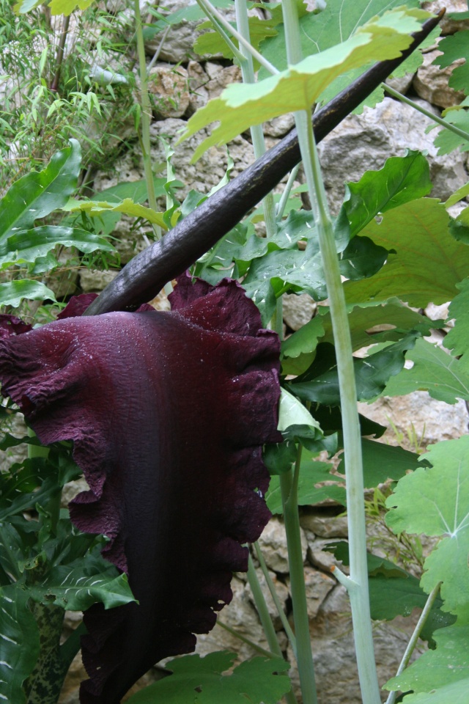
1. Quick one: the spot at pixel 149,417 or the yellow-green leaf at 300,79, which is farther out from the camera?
The spot at pixel 149,417 is further.
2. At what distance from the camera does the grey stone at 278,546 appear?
It's 76.1 inches away.
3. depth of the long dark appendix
43.5 inches, roughly.
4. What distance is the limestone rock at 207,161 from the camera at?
Maybe 84.2 inches.
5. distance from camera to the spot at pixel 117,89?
I'd say 77.2 inches.
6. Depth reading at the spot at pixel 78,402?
Depth: 42.6 inches.
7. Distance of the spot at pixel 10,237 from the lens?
Roughly 50.7 inches from the viewpoint.
